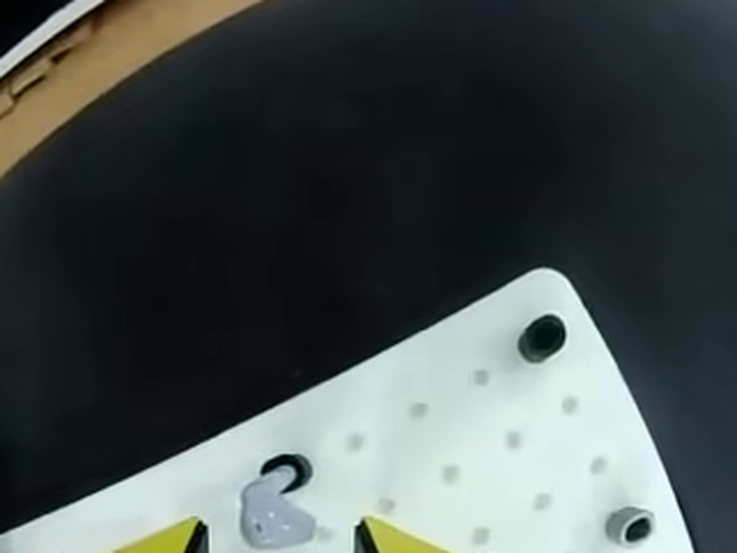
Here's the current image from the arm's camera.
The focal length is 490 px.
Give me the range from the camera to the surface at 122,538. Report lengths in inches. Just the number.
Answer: 4.9
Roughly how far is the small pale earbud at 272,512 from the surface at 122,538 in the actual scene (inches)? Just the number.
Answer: 2.7
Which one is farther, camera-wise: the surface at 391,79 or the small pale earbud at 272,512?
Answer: surface at 391,79
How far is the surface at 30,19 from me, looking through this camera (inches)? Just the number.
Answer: 49.4
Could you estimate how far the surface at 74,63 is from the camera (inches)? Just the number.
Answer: 54.4
